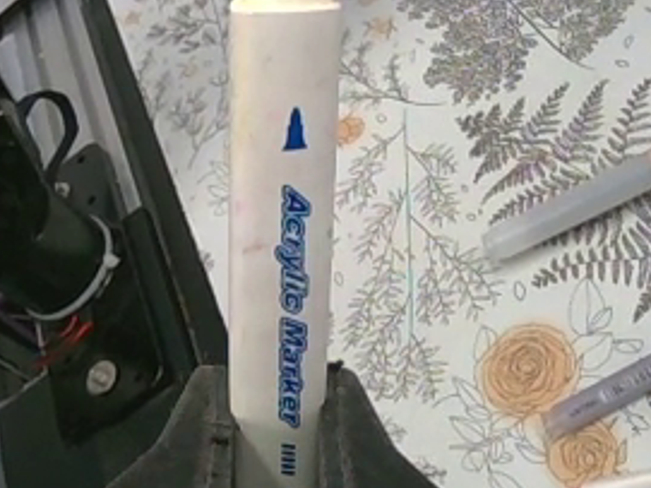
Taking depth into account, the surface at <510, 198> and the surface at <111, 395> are 0.22 meters apart.
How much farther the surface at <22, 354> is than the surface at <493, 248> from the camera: 0.15 meters.
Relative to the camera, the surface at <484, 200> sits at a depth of 0.42 meters.
